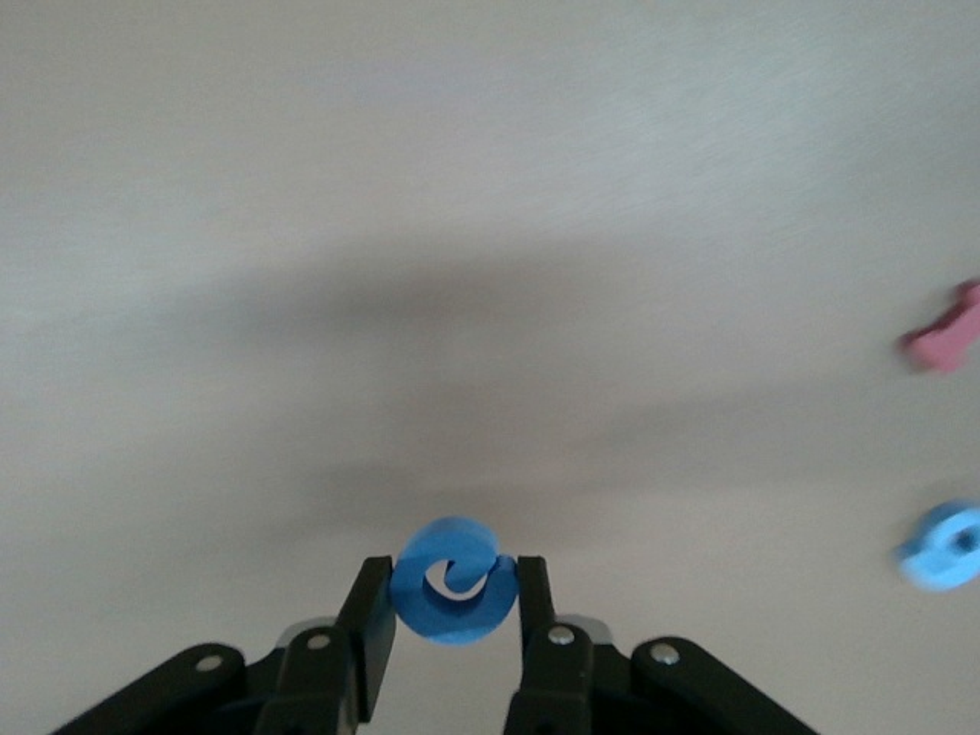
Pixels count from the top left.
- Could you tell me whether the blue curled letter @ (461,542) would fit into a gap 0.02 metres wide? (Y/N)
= N.
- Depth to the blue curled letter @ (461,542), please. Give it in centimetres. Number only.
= 14.5
